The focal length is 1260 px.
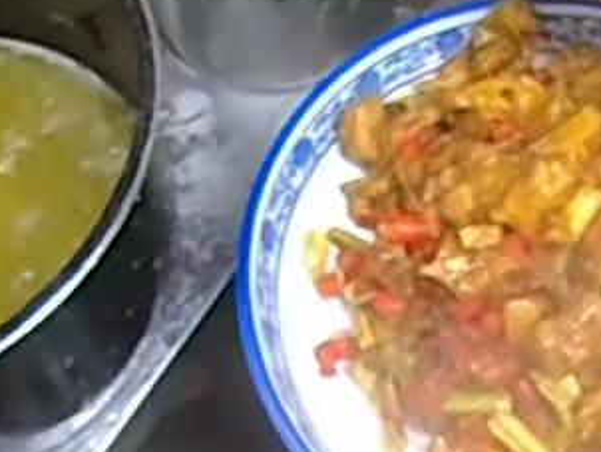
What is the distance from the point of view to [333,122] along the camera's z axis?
534 mm

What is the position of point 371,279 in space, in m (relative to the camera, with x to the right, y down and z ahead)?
(0.029, 0.022, 0.514)

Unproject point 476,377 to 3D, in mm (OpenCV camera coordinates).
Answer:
(65, 56, 471)

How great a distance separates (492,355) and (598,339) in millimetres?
40

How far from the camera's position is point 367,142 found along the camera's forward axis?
1.733ft

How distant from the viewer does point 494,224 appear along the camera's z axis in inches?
18.96

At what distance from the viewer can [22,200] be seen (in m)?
0.57

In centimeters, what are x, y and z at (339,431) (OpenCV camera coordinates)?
(1.5, 8.0, 50.1)

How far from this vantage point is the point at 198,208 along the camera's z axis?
585mm

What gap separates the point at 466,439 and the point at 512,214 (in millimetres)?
86

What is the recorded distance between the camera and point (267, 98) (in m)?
0.60

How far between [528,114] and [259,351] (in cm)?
16.0

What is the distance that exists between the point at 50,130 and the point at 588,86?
0.796 feet

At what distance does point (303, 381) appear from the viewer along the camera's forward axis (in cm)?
50.7

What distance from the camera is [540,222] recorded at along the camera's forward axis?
47.5 cm

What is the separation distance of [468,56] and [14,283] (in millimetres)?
220

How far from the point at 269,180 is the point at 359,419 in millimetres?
102

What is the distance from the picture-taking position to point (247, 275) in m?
0.49
